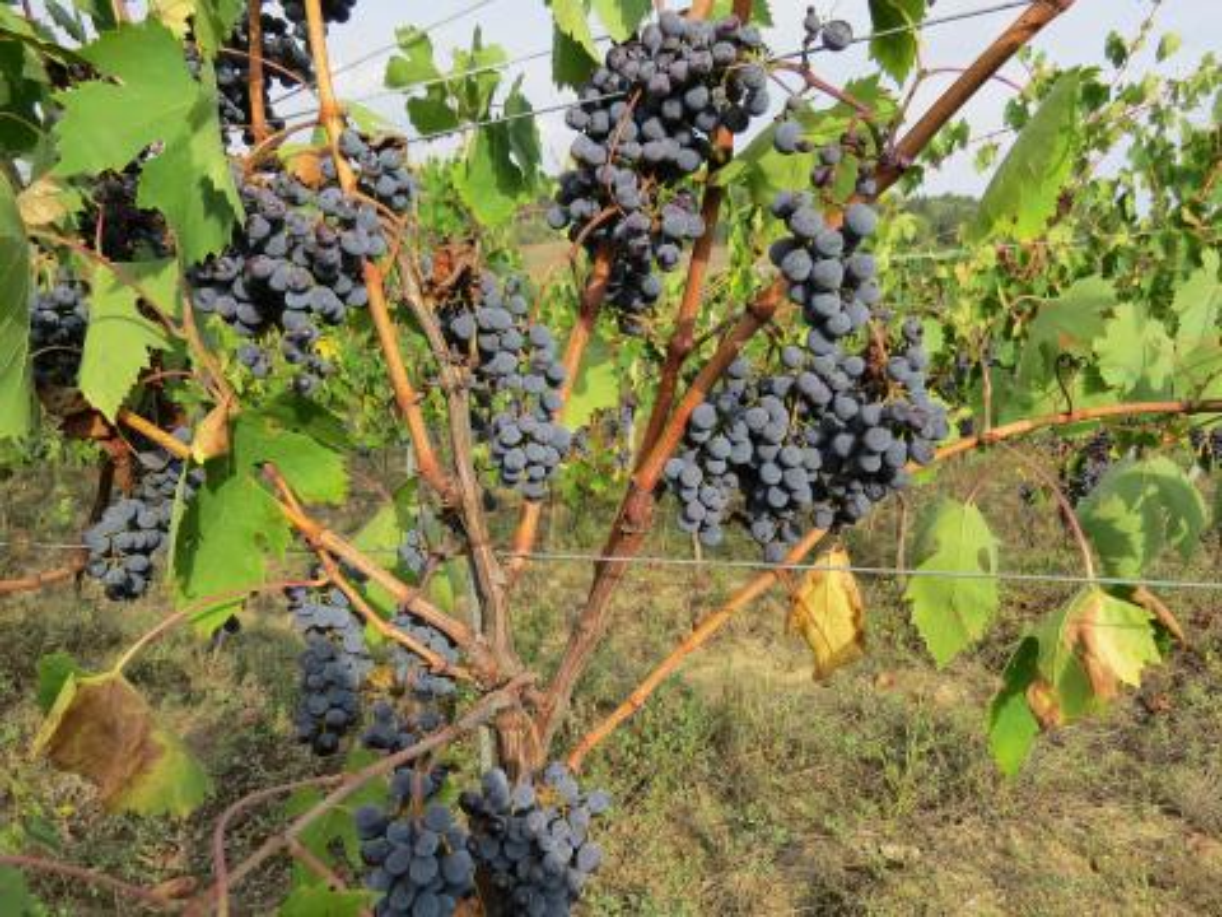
how far the yellow leaf @ (831,615) from the green leaf @ (148,123)
In cm, please. Number only.
45.4
The spot at (85,108) from the grape cluster @ (813,401), distance (cm)? Number only.
39.2
What distance separates the spot at (439,108) from the spot at (800,406) (cm)? Number only.
31.8
